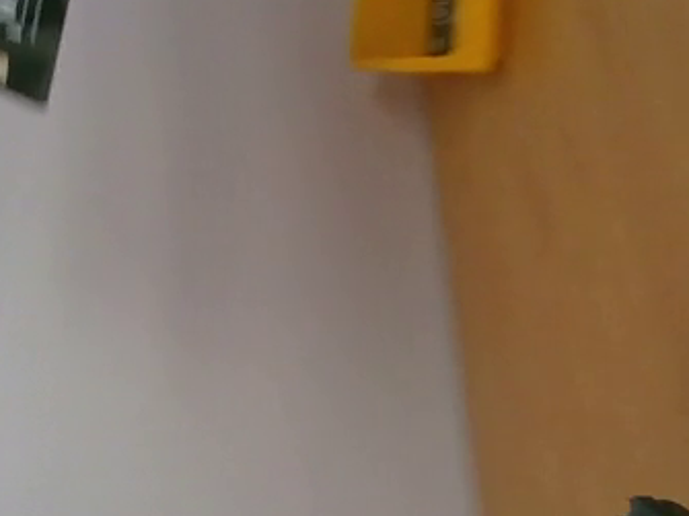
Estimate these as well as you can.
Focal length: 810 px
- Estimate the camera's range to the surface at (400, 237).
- 73.9cm
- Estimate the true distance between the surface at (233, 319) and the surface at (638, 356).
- 32.1cm
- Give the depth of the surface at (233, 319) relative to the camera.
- 66.8cm
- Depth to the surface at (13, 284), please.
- 62.7cm
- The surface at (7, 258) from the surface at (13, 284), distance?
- 2.4cm
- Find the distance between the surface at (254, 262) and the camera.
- 69.2cm
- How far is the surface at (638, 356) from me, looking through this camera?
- 47.3cm
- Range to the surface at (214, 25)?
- 76.9cm
